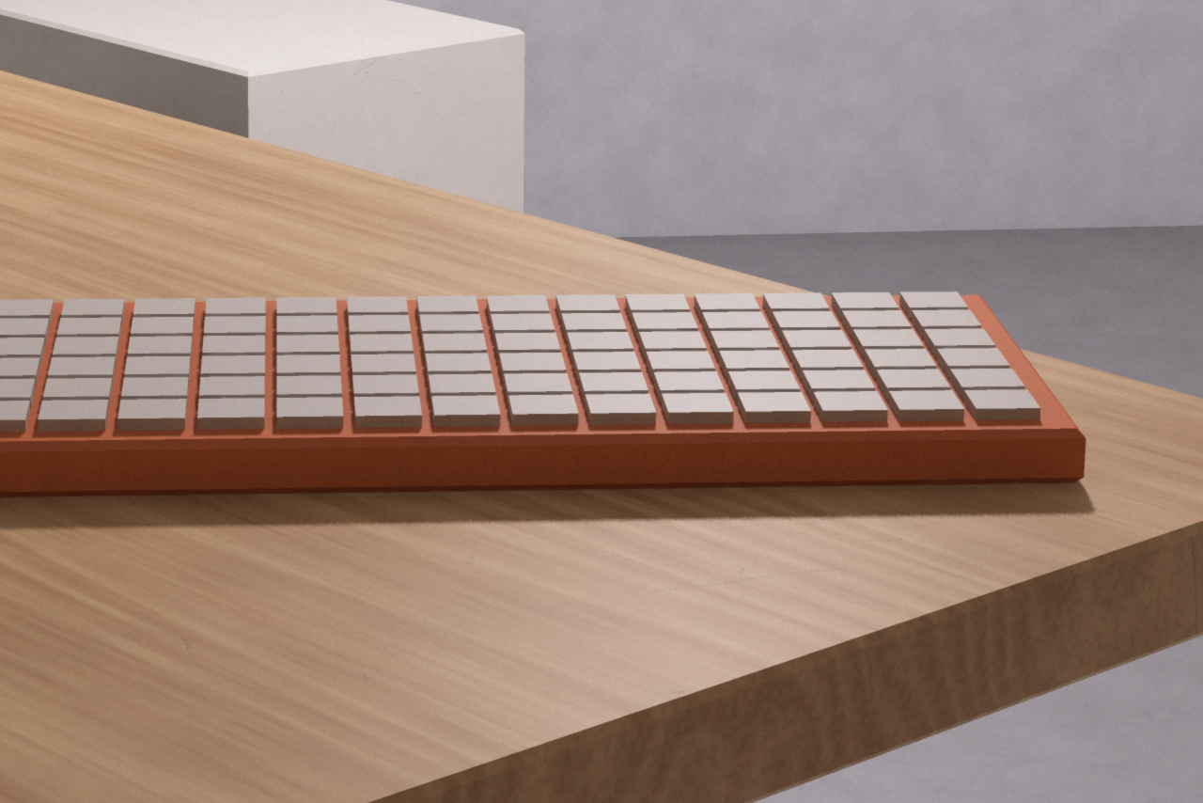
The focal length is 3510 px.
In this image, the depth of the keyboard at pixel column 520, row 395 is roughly 34 inches.
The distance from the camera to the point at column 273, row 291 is 40 inches.
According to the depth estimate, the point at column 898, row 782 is 105 inches from the camera.
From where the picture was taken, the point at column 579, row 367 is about 35 inches away.
